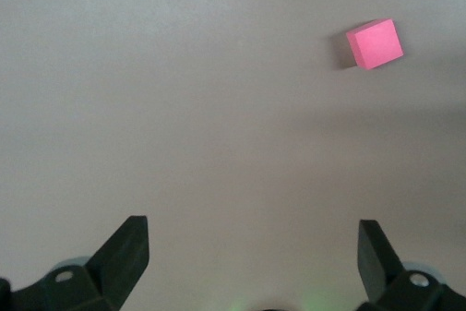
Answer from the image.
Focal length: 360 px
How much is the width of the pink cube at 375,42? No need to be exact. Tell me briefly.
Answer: Best guess: 71 mm.
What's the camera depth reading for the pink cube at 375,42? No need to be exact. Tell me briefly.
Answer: 536 mm from the camera.
